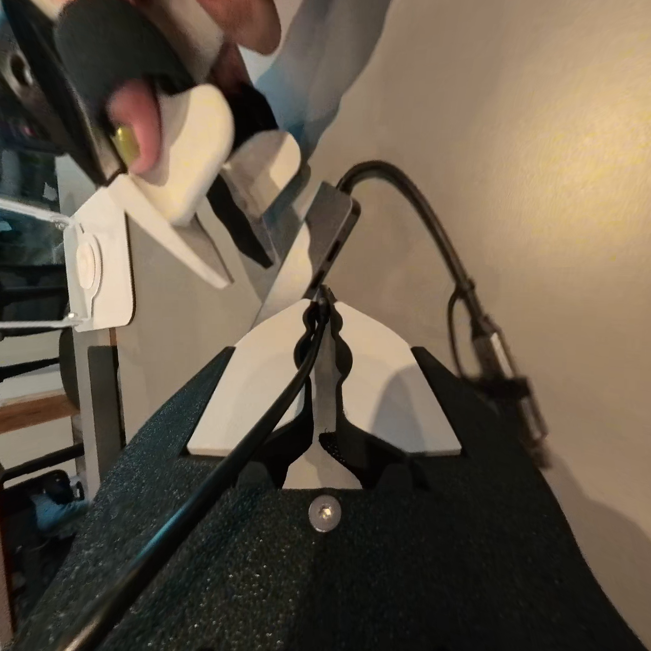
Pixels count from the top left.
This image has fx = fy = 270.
**Question:** Calculate the distance from point <586, 15> to point <40, 268>. Answer in meters. Tell me briefly.
**Answer:** ~1.53 m

**Question:** Tell me which of point <42, 582> and point <362, 276> is more distant from the lens. Tell me briefly.
**Answer:** Point <42, 582> is further away.

**Question:** What's the as-the-crow-flies distance from point <362, 276> to point <563, 304> (meters)? Tell me briefly.
**Answer:** 0.08 m or so.

**Question:** distance from camera to point <586, 15> (meters)? Tell me briefly.
**Answer:** The depth is 0.09 m.

**Question:** how far is it point <602, 257> to point <42, 582>
Answer in meters. Tell me briefly.
**Answer:** approx 2.02 m

**Question:** closer to camera: point <40, 268> or point <270, 180>? Tell me briefly.
**Answer:** Should be point <270, 180>.

**Question:** Point <563, 304> is how far from the camera (meters)? Tell me briefly.
**Answer:** 0.10 m.

